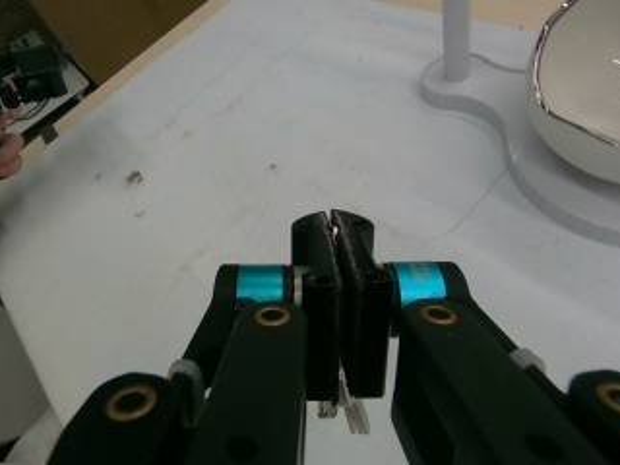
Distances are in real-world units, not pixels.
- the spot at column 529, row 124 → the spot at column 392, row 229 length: 12.4 centimetres
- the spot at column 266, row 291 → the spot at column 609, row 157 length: 22.6 centimetres
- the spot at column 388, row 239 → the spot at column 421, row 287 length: 22.4 centimetres
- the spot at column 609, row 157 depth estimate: 23.2 centimetres
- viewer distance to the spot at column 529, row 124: 31.3 centimetres
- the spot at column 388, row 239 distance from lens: 30.8 centimetres
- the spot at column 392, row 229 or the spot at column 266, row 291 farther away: The spot at column 392, row 229
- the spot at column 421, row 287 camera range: 8.7 centimetres
